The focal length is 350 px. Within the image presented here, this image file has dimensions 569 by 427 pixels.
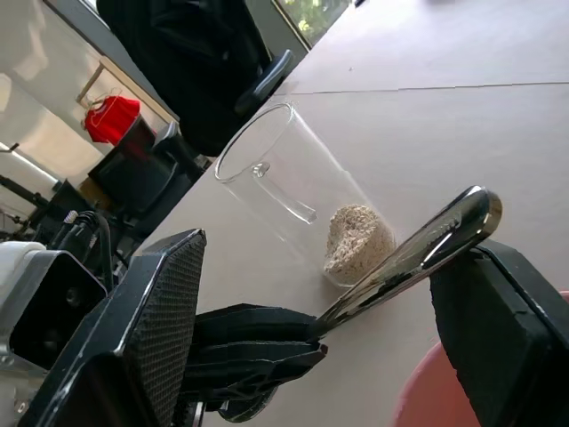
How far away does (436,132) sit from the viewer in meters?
0.292

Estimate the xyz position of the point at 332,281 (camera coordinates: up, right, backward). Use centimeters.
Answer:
(-4.6, 3.8, -25.4)

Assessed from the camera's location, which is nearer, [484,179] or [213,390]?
[213,390]

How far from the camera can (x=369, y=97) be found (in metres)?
0.403

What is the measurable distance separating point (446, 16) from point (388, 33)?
0.091m

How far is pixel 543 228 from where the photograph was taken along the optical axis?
7.33 inches

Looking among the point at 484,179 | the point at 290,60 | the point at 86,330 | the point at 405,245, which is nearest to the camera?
the point at 86,330

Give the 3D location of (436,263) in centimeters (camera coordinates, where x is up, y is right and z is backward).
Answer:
(-1.0, 3.3, -7.5)

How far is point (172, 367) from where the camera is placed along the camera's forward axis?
69 millimetres

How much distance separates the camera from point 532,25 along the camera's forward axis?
290mm

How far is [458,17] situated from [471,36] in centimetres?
5.5

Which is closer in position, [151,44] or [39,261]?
[39,261]

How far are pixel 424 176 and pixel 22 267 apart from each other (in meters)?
0.254

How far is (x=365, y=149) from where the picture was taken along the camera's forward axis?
34.3 centimetres

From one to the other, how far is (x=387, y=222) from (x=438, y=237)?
0.202 meters

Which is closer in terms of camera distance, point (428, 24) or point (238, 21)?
point (428, 24)

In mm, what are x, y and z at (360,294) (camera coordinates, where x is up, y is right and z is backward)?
(-20, 21, -91)

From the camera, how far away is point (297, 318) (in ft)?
0.380

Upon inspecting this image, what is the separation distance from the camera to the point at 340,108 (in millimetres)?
437

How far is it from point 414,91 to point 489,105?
9.4 cm

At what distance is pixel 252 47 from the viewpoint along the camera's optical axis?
2.815 feet

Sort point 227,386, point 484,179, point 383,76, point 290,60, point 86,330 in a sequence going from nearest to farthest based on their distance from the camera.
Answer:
point 86,330 < point 227,386 < point 484,179 < point 383,76 < point 290,60

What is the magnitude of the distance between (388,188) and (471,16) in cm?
22.7
